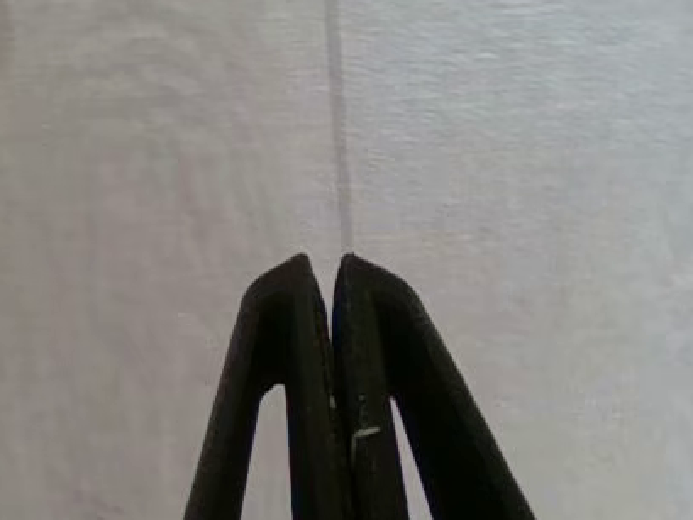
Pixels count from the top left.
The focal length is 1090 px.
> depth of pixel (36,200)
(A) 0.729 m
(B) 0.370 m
B
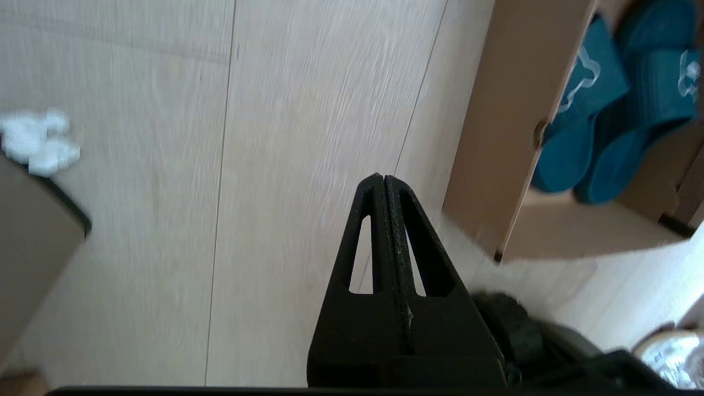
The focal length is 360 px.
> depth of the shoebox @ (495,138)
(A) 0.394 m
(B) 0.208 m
A
